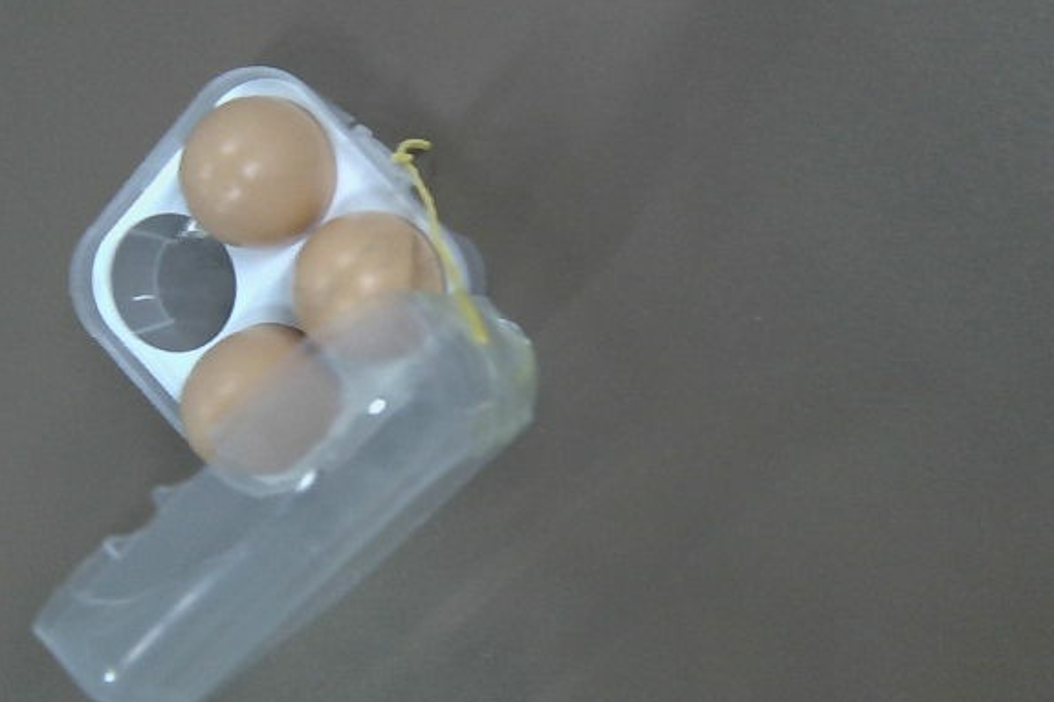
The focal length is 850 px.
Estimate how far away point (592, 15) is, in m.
0.251
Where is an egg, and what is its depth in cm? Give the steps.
Location: (257, 169)
Opposite edges: (180, 171), (336, 171)
Span in pixels = 336 - 180 = 156 px
Real span ~ 4.1 cm
Depth = focal length * real span / span in pixels = 850 * 4.1 / 156 = 22.3 cm
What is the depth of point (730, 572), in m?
0.260
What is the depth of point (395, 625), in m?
0.287
